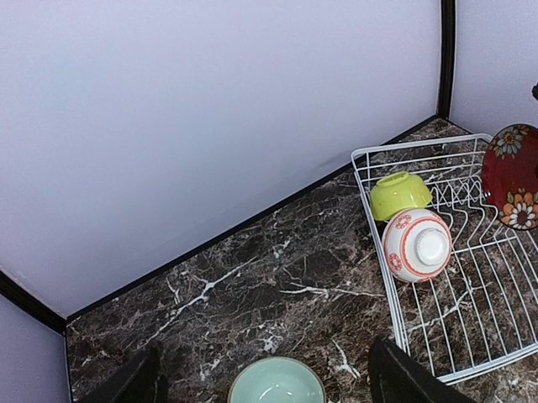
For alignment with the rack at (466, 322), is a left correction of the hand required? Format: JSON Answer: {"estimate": false}
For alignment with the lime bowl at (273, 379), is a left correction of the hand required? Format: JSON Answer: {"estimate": false}
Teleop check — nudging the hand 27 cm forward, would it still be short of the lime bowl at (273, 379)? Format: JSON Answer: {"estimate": false}
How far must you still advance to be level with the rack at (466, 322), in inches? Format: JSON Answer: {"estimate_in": 6.7}
